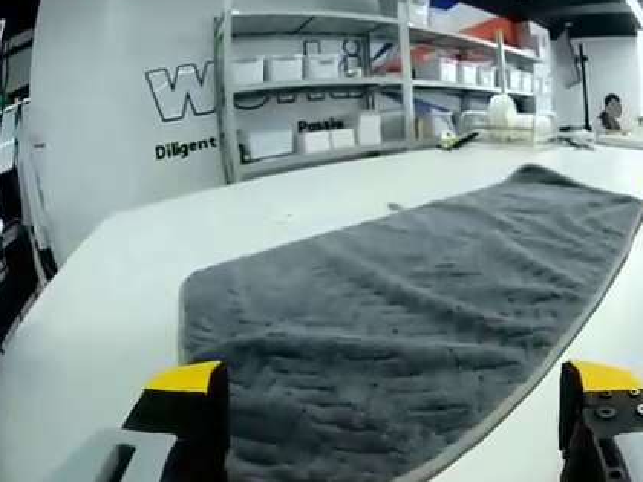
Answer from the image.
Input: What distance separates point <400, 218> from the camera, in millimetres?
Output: around 471 millimetres
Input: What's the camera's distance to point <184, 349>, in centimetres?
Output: around 23.7 centimetres
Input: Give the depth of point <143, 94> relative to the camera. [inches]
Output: around 84.7 inches
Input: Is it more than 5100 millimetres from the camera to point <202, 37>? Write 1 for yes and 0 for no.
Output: 0
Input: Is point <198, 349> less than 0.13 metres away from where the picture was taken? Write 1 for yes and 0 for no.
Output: 0
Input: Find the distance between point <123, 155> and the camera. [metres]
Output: around 2.196 metres
